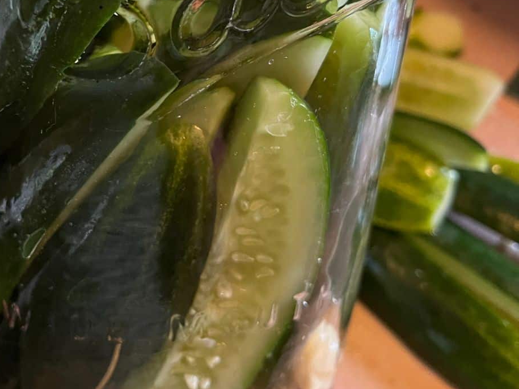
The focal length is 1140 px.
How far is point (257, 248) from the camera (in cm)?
26.2
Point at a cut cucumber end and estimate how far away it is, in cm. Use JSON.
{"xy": [446, 89], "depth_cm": 44.3}
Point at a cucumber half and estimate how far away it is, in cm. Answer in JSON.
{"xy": [242, 271], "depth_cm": 26.5}
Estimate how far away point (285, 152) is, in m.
0.254
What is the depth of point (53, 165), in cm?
25.0
